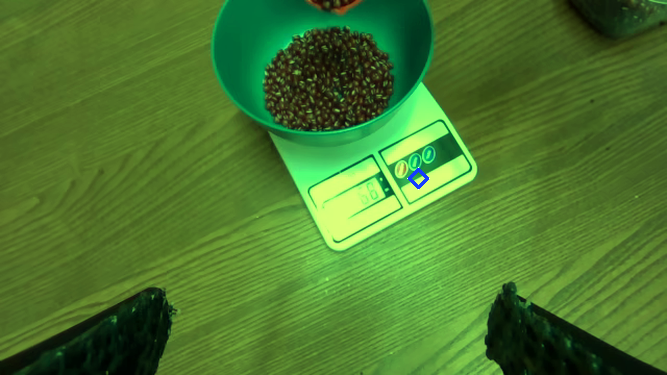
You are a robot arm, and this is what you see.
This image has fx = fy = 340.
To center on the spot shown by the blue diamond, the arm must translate right.
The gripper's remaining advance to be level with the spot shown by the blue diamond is 20.5 cm.
